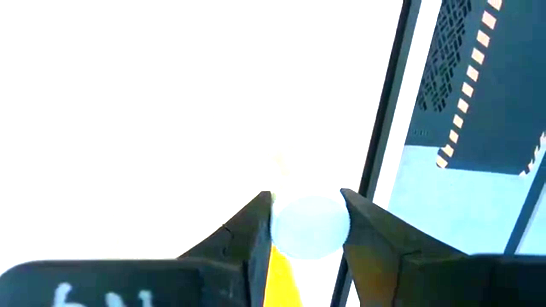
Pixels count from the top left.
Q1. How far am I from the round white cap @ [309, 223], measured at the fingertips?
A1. 2.5 centimeters

